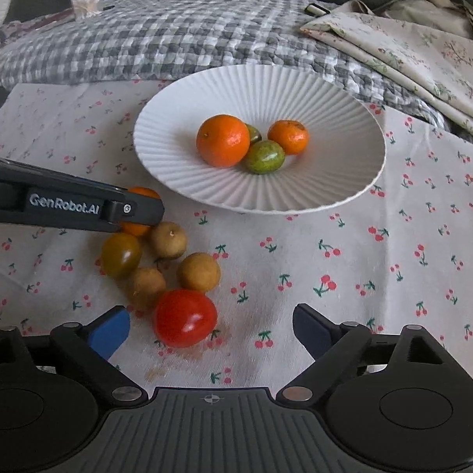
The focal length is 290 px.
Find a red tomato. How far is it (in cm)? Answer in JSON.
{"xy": [184, 317], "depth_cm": 15.3}
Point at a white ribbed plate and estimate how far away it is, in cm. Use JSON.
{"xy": [349, 187], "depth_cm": 18.4}
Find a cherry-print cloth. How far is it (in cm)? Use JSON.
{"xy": [427, 281], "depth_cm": 17.5}
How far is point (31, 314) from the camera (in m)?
0.18
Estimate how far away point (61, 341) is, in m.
0.08
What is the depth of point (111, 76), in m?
0.35
